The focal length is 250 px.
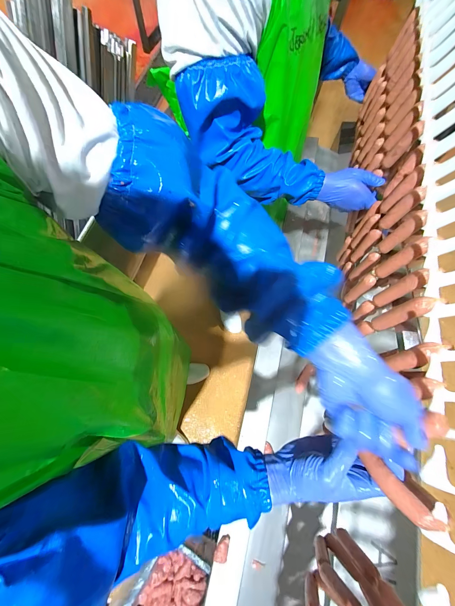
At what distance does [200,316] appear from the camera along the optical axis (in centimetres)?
143.0

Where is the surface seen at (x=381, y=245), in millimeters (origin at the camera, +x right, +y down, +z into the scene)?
(274, -102, 438)

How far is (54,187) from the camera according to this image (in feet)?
0.59

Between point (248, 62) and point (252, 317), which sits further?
point (248, 62)

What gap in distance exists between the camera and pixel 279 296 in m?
0.24

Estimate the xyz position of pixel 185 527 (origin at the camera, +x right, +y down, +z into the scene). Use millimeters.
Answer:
(-49, 262, 287)

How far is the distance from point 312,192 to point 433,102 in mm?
248

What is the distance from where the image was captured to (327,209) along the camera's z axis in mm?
981

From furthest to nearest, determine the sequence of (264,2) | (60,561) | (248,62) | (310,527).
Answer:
(310,527)
(248,62)
(264,2)
(60,561)

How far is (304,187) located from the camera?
1.634 feet

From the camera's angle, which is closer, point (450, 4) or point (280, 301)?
point (280, 301)

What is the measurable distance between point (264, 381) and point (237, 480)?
0.42 metres

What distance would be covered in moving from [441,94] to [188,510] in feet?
2.50

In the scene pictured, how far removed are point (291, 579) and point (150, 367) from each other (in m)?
0.66

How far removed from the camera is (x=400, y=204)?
420 millimetres

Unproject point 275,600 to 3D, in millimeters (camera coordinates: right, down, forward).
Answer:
(115, 711, 588)

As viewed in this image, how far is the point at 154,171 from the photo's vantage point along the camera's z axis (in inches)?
7.81

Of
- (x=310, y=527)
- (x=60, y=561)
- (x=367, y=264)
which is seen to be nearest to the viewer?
(x=60, y=561)

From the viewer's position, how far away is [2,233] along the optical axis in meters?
0.16

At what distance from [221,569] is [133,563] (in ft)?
2.28

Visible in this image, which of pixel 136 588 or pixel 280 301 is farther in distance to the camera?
pixel 136 588

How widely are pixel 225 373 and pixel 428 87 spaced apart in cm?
126.4

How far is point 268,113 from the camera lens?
47.6cm
